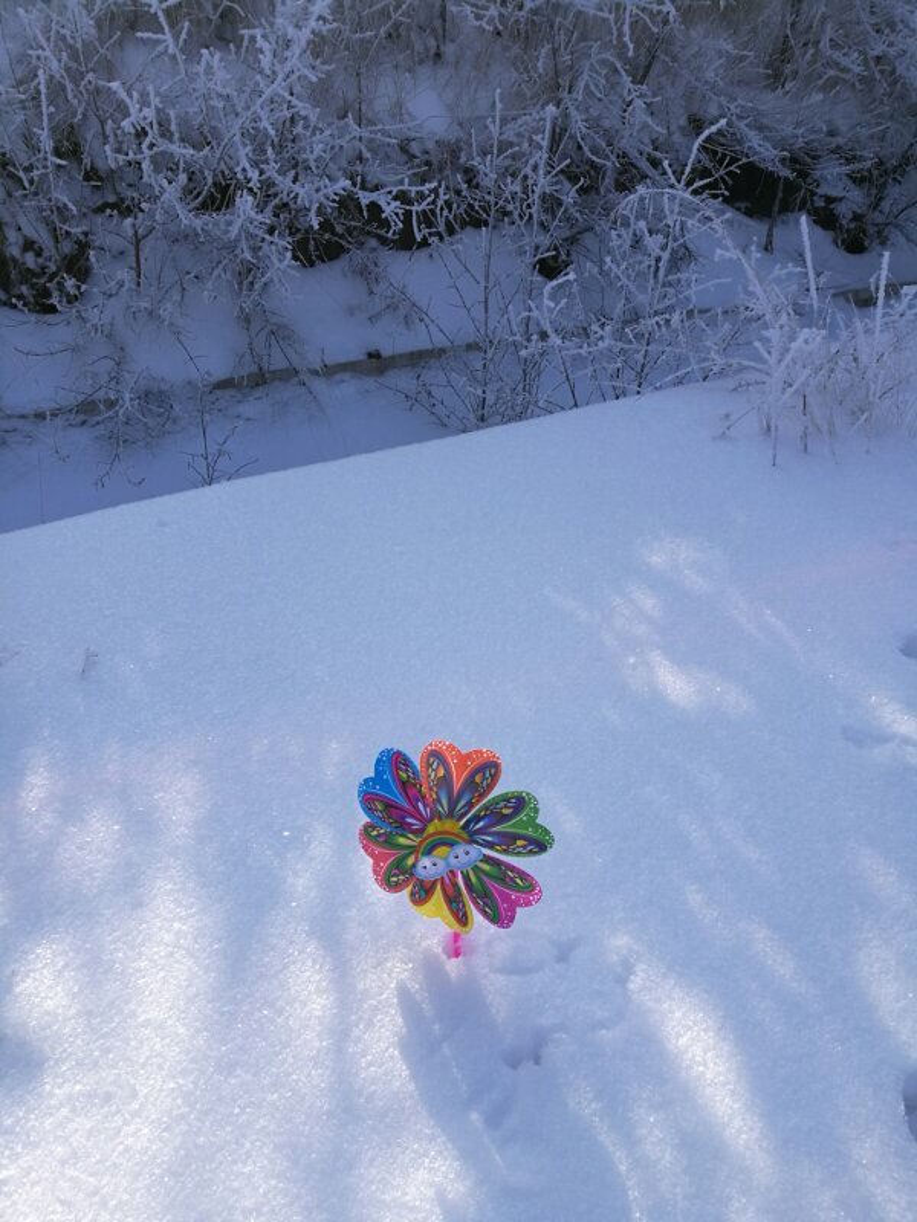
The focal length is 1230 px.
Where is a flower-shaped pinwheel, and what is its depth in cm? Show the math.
Location: (451, 834)
Endpoints: (376, 762), (529, 906)
Apparent size = √((529 − 376)² + (906 − 762)²) = 210 px
Real size ≈ 23.0 cm
Distance from the camera = focal length × real size / apparent size = 1230 × 23.0 / 210 = 134.7 cm
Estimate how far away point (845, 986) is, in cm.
139.1
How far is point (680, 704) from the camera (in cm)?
176.9
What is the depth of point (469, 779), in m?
1.362
